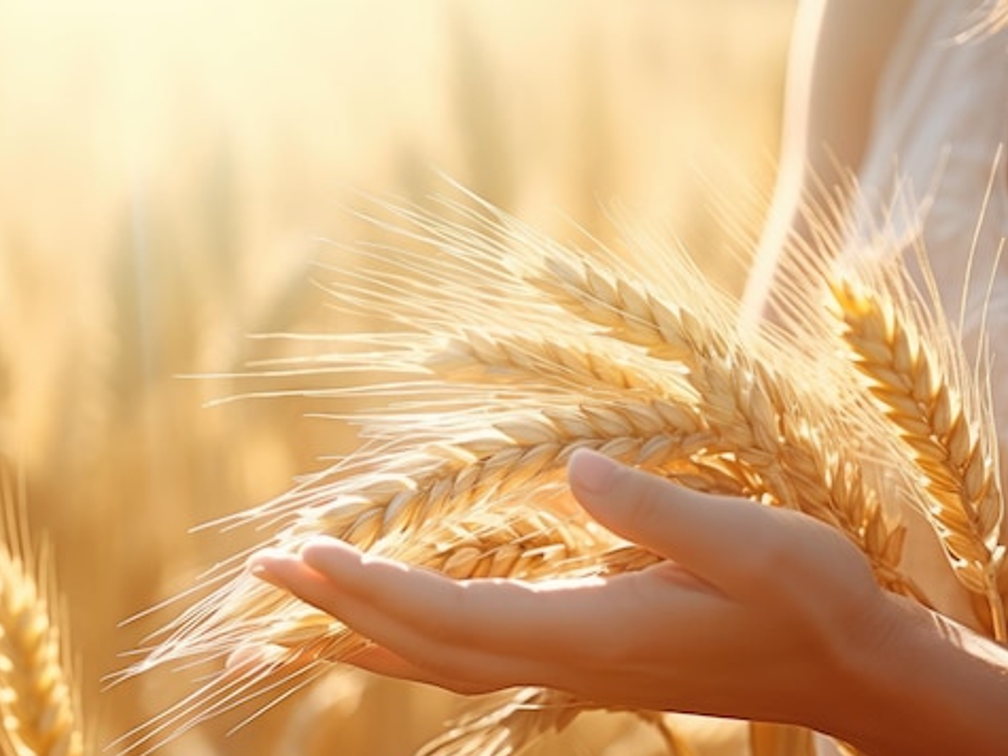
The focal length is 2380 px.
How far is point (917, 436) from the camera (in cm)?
63.7
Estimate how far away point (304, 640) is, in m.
0.60
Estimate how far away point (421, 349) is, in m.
0.62
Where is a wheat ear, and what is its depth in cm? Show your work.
Location: (932, 436)
Opposite edges: (856, 283), (1004, 640)
Size in pixels = √((1004 - 856)² + (640 - 283)²) = 386 px
Actual size ≈ 10.3 cm
Distance = focal length · actual size / size in pixels = 2380 · 10.3 / 386 = 63.5 cm
